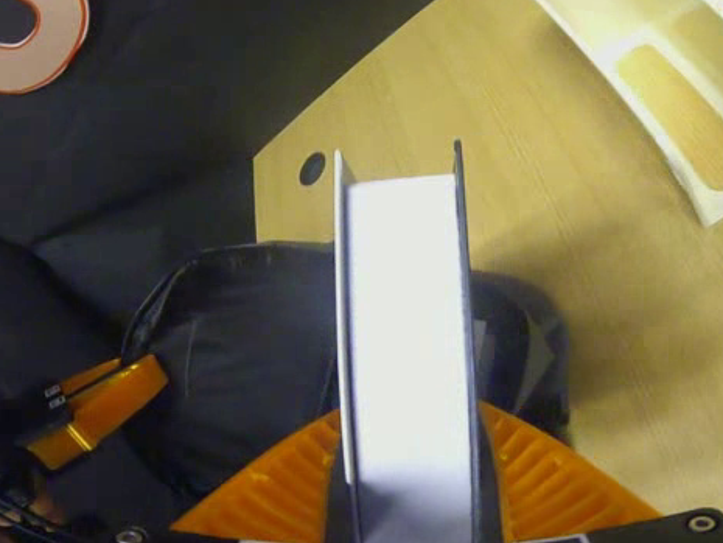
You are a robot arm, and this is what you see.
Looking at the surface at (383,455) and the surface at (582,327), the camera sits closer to the surface at (383,455).
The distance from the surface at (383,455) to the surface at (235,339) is 21.9 cm.
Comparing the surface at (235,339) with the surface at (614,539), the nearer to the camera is the surface at (614,539).
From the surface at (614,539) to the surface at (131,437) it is 32.4 cm.
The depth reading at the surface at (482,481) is 10.7 cm.
